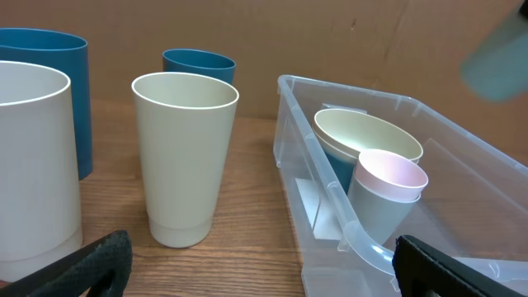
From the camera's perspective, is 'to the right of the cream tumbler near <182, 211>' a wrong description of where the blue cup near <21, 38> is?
yes
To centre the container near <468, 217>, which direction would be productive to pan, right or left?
right
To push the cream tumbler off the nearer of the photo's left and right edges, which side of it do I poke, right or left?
right
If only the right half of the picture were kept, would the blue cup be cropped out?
yes
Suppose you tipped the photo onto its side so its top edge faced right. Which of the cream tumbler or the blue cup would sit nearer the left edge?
the cream tumbler
